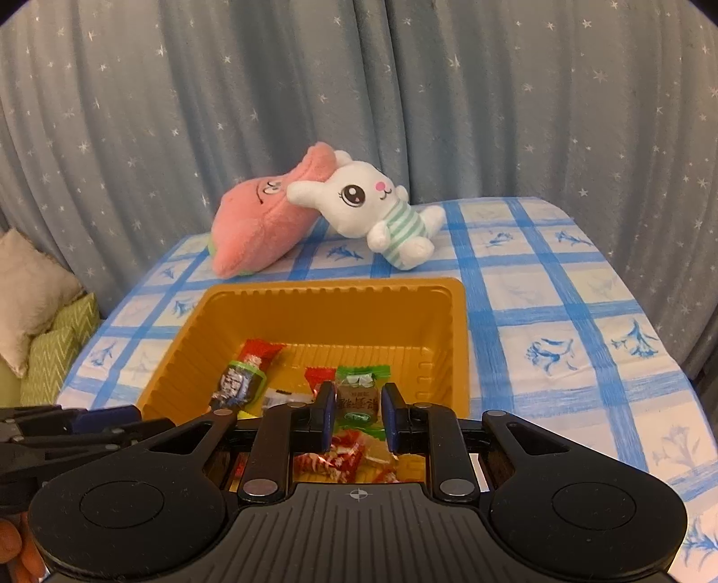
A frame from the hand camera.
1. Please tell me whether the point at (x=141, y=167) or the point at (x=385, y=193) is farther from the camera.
The point at (x=141, y=167)
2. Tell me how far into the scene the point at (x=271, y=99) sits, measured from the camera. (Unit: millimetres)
585 millimeters
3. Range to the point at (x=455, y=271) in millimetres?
421 millimeters
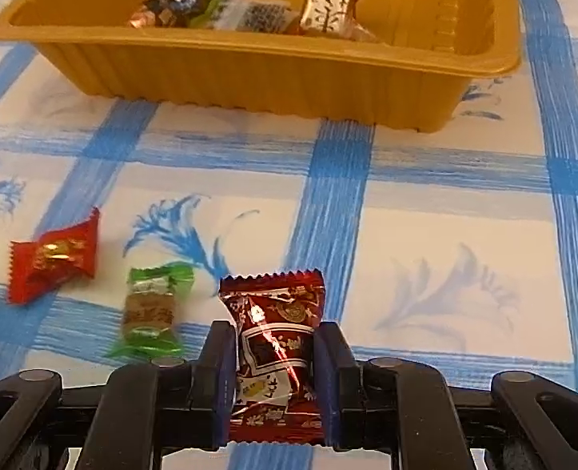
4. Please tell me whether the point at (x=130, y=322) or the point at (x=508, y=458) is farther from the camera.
The point at (x=130, y=322)
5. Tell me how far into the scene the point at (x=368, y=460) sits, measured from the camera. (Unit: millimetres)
191 millimeters
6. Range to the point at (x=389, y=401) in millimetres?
92 millimeters
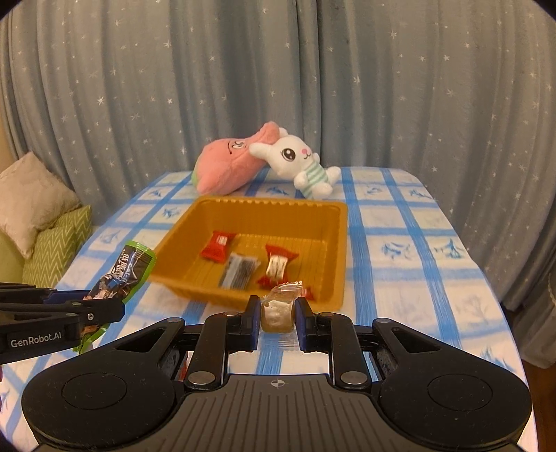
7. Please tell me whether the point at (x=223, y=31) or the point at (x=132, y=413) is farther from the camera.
The point at (x=223, y=31)
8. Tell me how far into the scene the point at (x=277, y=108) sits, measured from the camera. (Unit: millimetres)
655 millimeters
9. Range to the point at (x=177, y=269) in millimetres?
391 millimeters
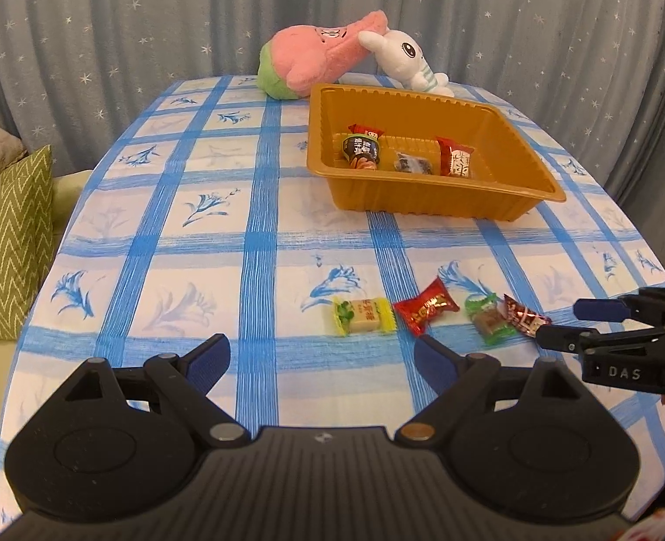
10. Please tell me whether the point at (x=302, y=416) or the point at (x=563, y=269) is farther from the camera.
The point at (x=563, y=269)
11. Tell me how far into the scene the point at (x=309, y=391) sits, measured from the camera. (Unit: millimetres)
204 millimeters
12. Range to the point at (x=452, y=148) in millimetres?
344 millimeters
